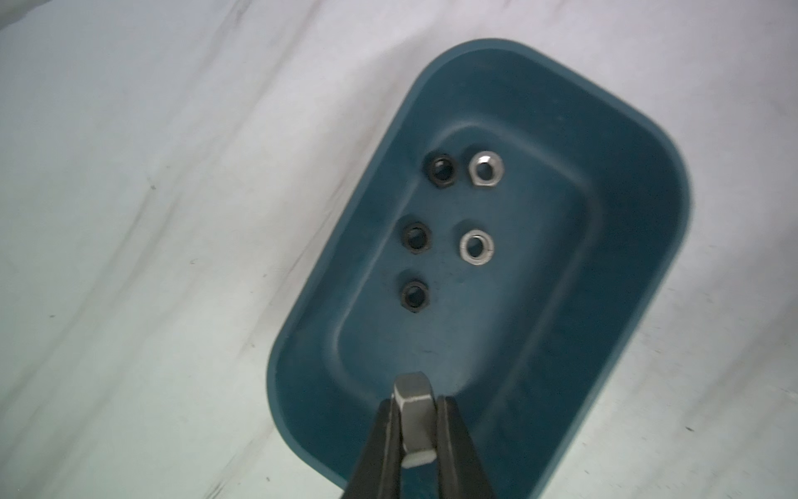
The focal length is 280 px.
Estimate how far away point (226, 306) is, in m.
0.221
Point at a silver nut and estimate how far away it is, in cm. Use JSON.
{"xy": [414, 421], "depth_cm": 7.7}
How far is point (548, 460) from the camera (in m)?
0.155
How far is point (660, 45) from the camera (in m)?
0.205
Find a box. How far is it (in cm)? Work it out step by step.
Location: (647, 194)
Edge pixels: (341, 216), (614, 365)
Apparent span = sqrt((614 - 341)^2 + (365 - 216)^2) = 311 px
Physical span: about 16.4 cm
Depth = focal length * physical span / apparent span = 280 * 16.4 / 311 = 14.8 cm
